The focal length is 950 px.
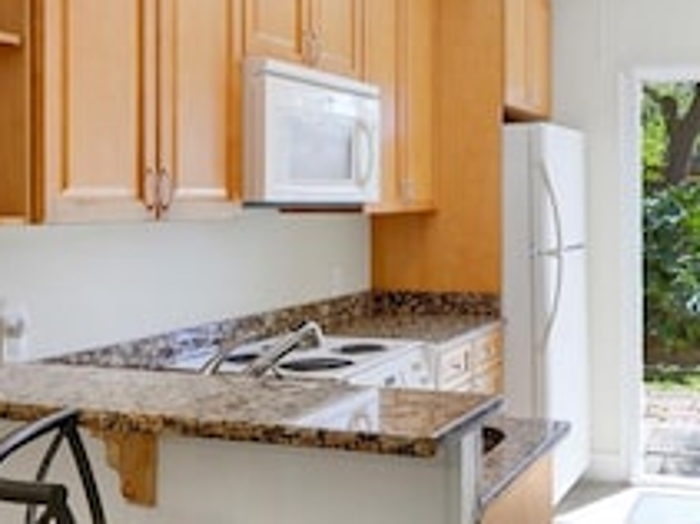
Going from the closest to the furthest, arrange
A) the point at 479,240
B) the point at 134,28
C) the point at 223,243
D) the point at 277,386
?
1. the point at 277,386
2. the point at 134,28
3. the point at 223,243
4. the point at 479,240

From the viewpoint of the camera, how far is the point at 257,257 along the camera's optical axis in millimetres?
3625

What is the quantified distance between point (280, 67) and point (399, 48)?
1.05 meters

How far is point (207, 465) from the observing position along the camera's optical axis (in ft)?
5.75

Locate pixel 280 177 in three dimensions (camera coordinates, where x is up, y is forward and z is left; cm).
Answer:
(26, 289, 18)

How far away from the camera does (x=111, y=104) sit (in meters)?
2.41

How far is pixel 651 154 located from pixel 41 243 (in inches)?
119

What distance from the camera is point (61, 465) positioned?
6.26 feet

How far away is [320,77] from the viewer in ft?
10.0

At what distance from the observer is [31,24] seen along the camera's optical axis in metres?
2.19

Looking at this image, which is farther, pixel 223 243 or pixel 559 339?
pixel 559 339

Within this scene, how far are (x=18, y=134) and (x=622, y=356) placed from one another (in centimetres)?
322

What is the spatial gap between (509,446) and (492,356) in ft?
6.55

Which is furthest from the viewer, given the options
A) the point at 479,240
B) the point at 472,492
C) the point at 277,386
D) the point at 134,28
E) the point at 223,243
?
the point at 479,240

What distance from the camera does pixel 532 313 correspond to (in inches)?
158

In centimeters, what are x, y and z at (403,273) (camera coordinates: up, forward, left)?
(-5, 428, -26)

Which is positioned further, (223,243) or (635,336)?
(635,336)

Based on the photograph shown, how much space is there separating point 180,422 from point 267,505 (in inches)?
9.3

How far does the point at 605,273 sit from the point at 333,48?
2.00m

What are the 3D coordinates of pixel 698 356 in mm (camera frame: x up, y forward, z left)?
(-484, 4649, -1788)

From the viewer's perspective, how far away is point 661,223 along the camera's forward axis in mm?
4609

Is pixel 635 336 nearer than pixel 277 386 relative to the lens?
No

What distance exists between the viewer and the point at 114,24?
2396mm
